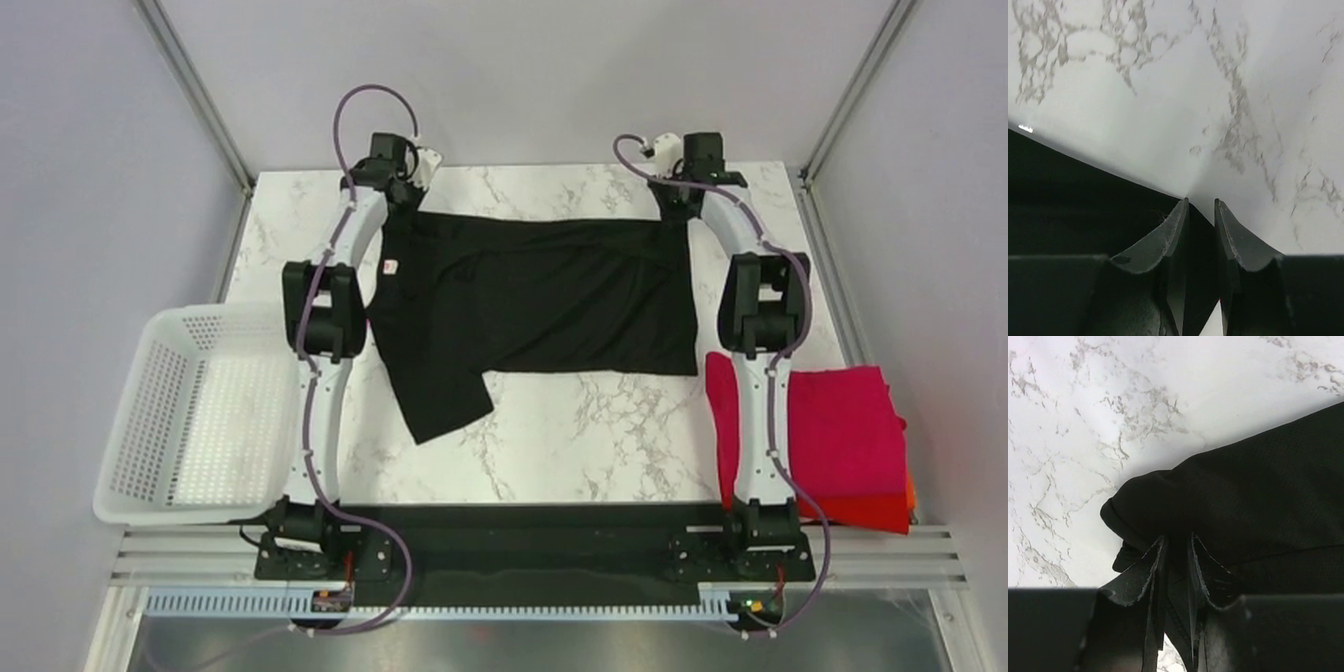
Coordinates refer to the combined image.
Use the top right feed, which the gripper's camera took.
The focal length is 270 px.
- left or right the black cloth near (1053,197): Left.
